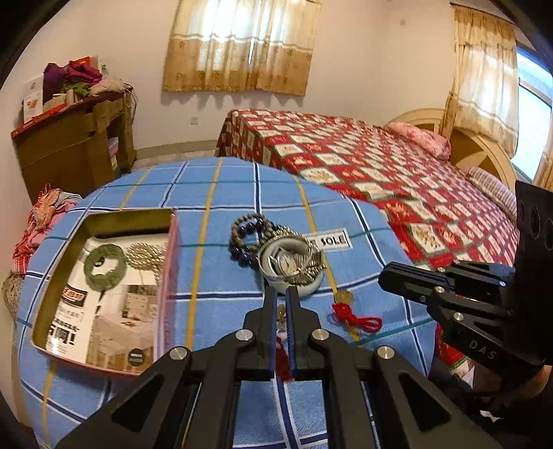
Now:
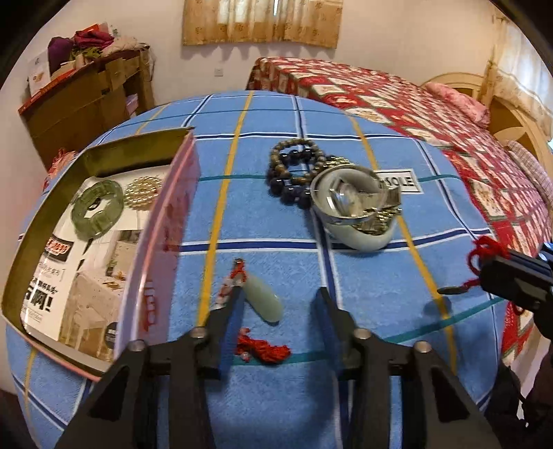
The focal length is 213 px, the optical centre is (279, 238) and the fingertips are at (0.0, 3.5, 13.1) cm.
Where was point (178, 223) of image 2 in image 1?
[173, 280]
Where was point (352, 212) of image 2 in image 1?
[286, 271]
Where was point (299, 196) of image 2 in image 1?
[251, 260]
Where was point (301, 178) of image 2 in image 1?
[253, 247]
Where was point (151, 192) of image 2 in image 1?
[149, 257]
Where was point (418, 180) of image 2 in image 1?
[349, 237]
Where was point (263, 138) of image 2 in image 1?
[228, 211]
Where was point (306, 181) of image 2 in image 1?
[256, 249]
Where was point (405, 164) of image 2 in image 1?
[339, 224]
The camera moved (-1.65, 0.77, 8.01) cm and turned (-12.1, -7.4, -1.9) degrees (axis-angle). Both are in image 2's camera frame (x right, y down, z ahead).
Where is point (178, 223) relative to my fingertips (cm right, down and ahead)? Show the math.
Same point in image 1: (173, 280)
Lens distortion: too large to triangulate
Depth ≈ 13.8 cm
Right of the camera ≈ -7.1 cm
Down from the camera ≈ -1.1 cm
From the fingertips = (right, down, depth) - fingertips = (-7.1, -1.1, 13.8) - (0.0, 3.5, 13.1) = (-7.1, -4.6, 0.7) cm
If I closed now, would that point be between the fingertips? no
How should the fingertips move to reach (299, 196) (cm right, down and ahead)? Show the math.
Same point in image 1: (251, 260)
Lens distortion: too large to triangulate
Depth ≈ 17.2 cm
Right of the camera = (x - centre x) × depth / focal length = (299 - 279) × 17.2 / 213 = 1.6 cm
Down from the camera = (y - centre y) × depth / focal length = (196 - 238) × 17.2 / 213 = -3.4 cm
From the fingertips = (right, down, depth) - fingertips = (1.6, -3.4, 17.2) - (0.0, 3.5, 13.1) = (1.6, -6.9, 4.1) cm
If I closed now, would that point be between the fingertips? no
